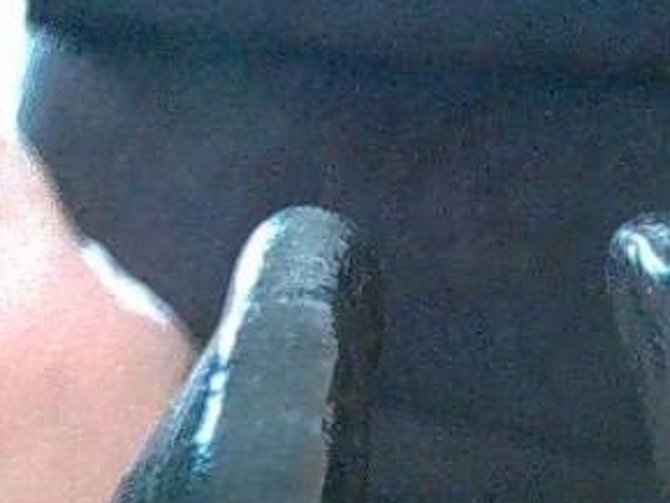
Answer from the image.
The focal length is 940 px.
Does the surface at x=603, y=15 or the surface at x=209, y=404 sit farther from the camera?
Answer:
the surface at x=603, y=15
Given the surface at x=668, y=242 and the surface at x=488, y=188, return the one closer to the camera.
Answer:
the surface at x=668, y=242
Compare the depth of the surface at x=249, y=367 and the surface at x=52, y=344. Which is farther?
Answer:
the surface at x=52, y=344
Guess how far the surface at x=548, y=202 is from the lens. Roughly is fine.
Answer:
46 cm
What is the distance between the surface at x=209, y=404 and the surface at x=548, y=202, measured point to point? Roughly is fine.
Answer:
42 cm
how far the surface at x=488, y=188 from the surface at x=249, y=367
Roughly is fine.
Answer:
42 cm
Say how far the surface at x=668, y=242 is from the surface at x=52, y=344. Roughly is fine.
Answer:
34 cm
